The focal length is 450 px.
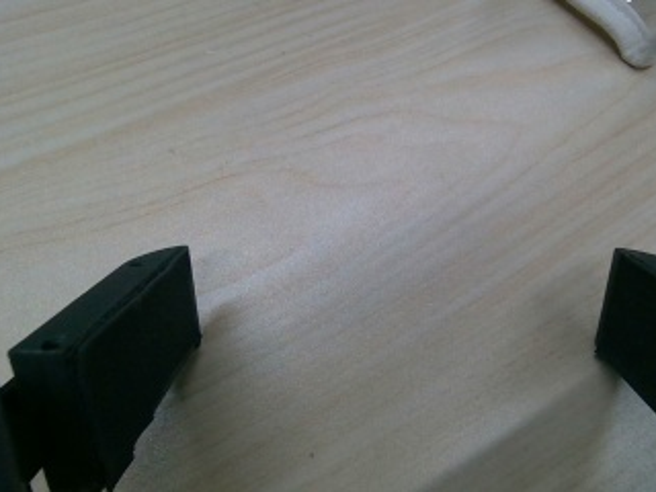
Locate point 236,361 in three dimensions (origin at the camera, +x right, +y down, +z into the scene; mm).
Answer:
(-19, 25, 96)

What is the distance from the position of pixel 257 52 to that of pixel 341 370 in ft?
0.330

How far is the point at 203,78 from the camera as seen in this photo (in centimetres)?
13.5

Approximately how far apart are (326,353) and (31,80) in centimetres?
12.2

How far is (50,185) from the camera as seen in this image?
120mm

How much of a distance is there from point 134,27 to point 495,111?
117mm

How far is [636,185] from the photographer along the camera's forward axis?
0.110m

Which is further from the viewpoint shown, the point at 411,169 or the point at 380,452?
the point at 411,169

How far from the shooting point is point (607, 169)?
4.45 inches

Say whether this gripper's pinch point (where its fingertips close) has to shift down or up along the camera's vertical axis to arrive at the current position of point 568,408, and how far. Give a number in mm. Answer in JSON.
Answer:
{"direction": "down", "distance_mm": 27}

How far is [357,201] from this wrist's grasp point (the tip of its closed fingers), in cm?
2.0

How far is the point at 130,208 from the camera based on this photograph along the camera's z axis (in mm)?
115

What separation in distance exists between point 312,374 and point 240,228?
4.0cm

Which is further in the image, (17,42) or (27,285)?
(17,42)

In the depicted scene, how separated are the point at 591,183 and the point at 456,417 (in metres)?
0.071

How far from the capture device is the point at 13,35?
14.7 cm

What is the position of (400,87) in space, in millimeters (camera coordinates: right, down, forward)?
(22, -47, 130)

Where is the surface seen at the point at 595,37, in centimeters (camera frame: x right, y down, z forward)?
(8.6, -6.7, 13.6)

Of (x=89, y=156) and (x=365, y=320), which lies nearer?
(x=365, y=320)

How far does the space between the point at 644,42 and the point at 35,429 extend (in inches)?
6.91

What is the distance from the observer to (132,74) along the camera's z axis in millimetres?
137

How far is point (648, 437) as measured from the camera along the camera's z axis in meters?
0.084

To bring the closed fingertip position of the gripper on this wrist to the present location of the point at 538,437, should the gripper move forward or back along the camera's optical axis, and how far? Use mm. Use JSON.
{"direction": "back", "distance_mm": 26}

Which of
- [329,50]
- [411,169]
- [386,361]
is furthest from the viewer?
[329,50]

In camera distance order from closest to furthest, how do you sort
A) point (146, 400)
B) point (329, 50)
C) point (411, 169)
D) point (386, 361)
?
point (146, 400) → point (386, 361) → point (411, 169) → point (329, 50)

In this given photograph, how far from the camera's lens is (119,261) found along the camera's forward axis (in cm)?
10.8

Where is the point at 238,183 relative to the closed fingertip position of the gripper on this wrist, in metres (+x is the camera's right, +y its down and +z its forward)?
(-0.041, -0.023, 0.005)
